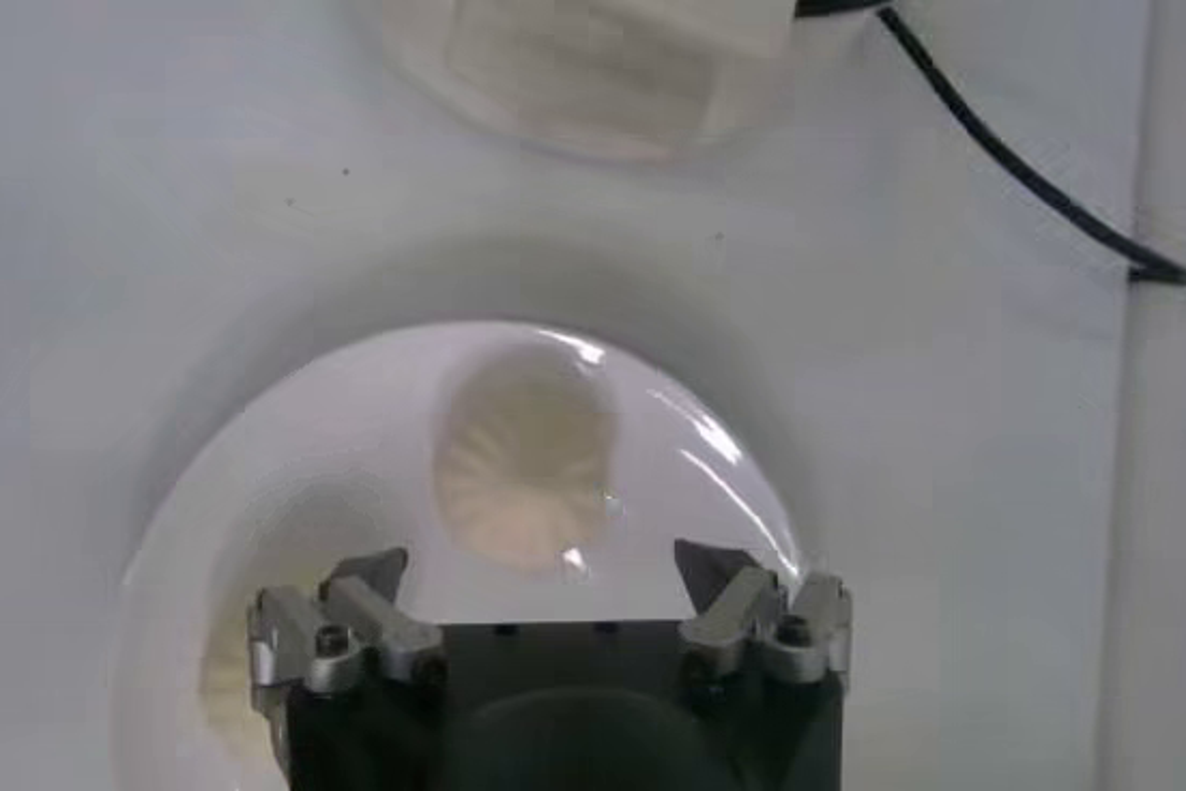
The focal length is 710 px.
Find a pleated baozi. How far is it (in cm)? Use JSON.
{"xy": [525, 456], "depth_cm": 29.3}
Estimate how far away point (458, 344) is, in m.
0.315
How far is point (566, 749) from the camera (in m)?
0.128
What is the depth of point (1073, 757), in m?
0.386
